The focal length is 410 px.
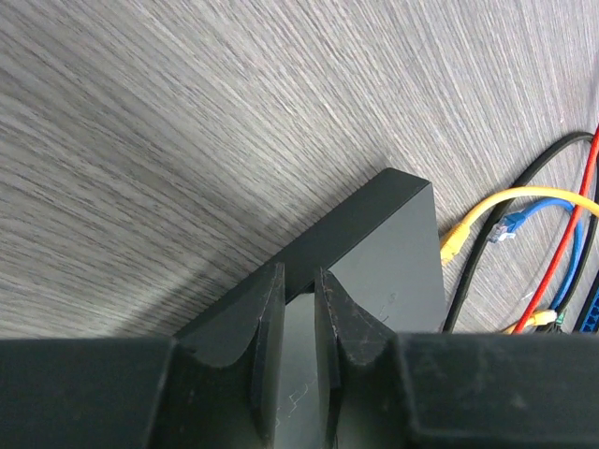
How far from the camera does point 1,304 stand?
0.375 feet

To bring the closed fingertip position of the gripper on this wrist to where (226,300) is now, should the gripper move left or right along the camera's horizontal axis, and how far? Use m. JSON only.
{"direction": "left", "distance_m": 0.028}

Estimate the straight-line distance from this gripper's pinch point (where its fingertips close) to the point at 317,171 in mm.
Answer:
46

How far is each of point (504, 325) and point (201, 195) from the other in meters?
0.345

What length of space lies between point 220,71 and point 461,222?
0.183 meters

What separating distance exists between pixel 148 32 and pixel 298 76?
0.176 ft

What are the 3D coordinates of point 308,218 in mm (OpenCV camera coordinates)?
(4, -3, 175)

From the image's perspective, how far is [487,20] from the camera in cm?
20.1

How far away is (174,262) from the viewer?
143 mm

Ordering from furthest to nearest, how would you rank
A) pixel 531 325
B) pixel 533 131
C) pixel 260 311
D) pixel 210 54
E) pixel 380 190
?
pixel 531 325 → pixel 533 131 → pixel 380 190 → pixel 210 54 → pixel 260 311

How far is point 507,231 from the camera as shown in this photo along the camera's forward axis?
27.0 cm

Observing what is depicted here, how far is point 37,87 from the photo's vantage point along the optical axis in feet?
0.334

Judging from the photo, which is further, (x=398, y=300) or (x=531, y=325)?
(x=531, y=325)

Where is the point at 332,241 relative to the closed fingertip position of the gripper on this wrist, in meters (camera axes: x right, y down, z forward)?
(0.015, -0.012, 0.014)

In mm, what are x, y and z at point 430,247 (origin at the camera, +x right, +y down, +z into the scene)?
(64, 11, 194)

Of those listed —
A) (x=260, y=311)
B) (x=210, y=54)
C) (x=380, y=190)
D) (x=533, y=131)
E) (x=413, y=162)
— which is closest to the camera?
(x=260, y=311)

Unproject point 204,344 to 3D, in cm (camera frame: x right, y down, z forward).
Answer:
(-1.8, 2.3, 7.7)

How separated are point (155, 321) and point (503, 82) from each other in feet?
0.727

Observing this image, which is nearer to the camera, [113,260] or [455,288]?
[113,260]

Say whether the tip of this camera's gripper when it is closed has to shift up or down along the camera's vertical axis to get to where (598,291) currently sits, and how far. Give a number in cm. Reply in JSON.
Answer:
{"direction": "down", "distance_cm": 7.2}

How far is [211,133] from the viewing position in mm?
134

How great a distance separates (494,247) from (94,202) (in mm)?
279

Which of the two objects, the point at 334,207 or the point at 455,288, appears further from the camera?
the point at 455,288

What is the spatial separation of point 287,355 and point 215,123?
0.092 metres

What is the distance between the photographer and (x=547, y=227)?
356mm

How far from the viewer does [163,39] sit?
11.5cm

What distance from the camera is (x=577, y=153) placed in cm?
33.6
